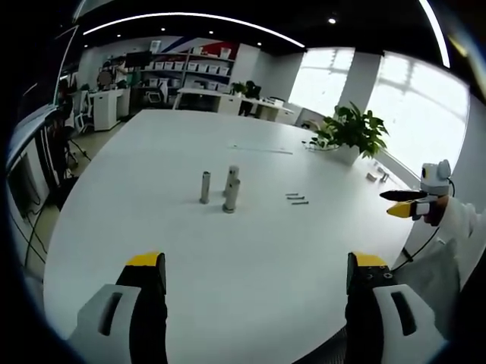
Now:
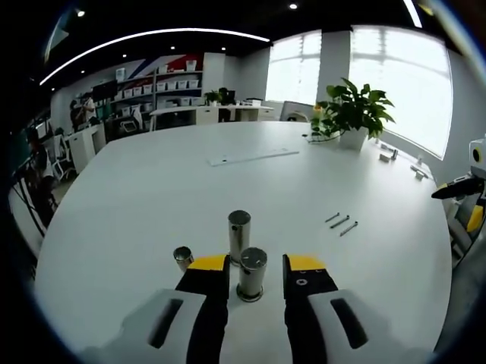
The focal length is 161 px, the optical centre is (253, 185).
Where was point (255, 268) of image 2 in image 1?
[234, 184]
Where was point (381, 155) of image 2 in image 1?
[369, 174]
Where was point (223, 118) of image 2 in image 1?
[244, 110]
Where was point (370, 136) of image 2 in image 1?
[363, 156]
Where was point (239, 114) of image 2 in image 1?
[260, 110]
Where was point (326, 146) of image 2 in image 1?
[319, 155]
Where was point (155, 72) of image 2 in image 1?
[189, 51]
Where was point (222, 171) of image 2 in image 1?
[232, 152]
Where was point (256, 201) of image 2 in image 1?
[247, 173]
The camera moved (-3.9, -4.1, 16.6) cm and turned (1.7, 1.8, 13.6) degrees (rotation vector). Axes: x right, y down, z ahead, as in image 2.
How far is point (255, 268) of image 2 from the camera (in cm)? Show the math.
Match in image 1: (234, 184)
Lens distortion: too large to triangulate
Depth by eye ≈ 9.6 cm
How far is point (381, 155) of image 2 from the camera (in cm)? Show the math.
Match in image 1: (369, 174)
Lens distortion: too large to triangulate
Depth by eye ≈ 62.5 cm
